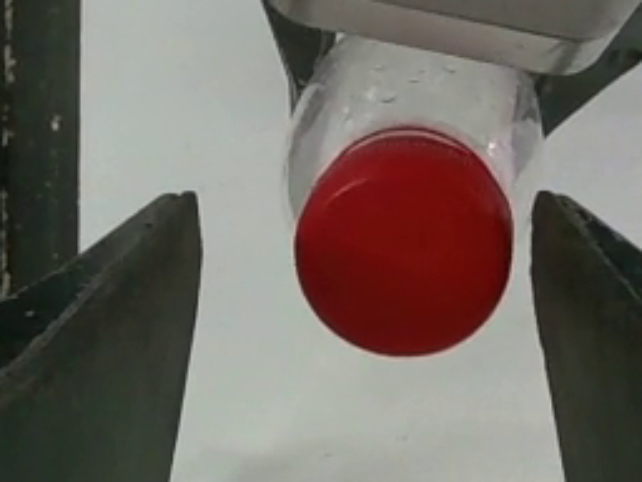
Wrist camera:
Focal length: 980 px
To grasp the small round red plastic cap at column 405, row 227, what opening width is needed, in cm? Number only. 3.1
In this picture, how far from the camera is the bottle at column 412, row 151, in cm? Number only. 13.8
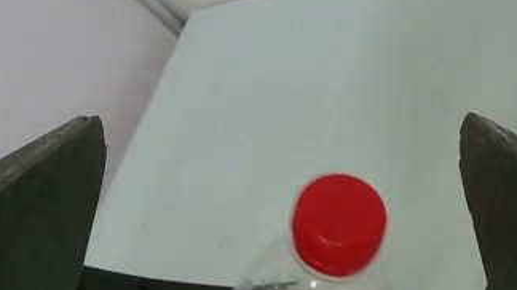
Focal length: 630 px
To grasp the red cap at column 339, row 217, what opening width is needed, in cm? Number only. 3.0
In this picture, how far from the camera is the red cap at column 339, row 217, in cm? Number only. 20.6
